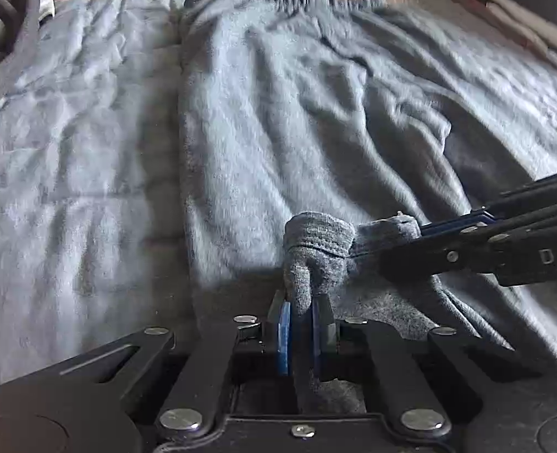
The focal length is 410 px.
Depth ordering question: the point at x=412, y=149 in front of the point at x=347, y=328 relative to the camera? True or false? false
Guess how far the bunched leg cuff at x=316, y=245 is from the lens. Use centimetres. 15.5
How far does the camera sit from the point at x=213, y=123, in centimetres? 24.8
